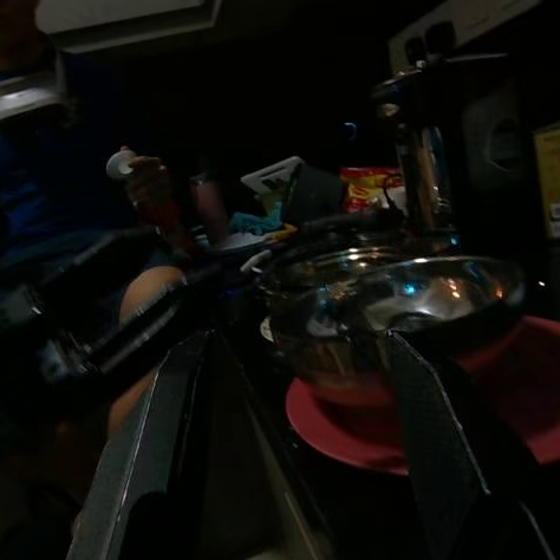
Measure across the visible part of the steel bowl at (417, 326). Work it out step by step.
Real span ≈ 13.7 cm
Opposite edges: (289, 362), (524, 297)
Span in pixels = √((524 − 289)² + (362 − 297)²) = 244 px
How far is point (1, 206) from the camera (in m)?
1.044
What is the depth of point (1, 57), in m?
0.998
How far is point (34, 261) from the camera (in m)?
0.987
